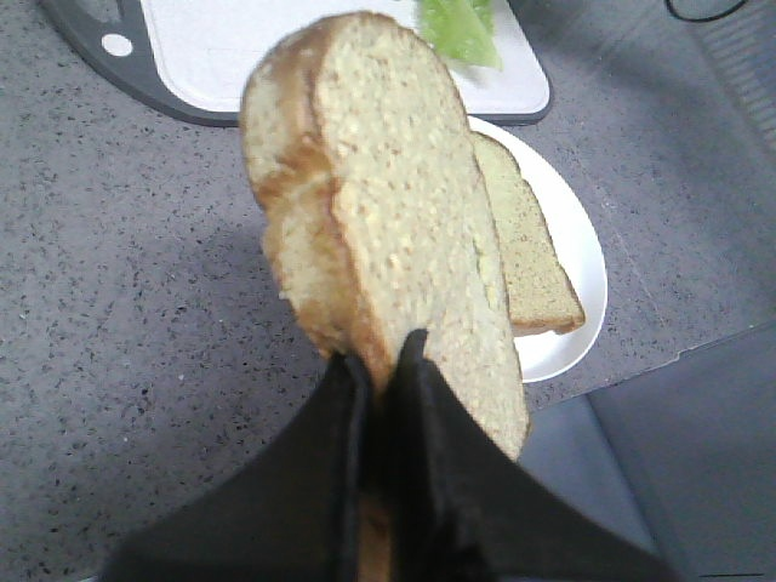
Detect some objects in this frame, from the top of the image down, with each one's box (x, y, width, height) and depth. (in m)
- white cutting board: [141, 0, 409, 116]; 0.350 m
- green lettuce leaf: [420, 0, 83, 69]; 0.434 m
- white plate: [469, 118, 138, 264]; 0.356 m

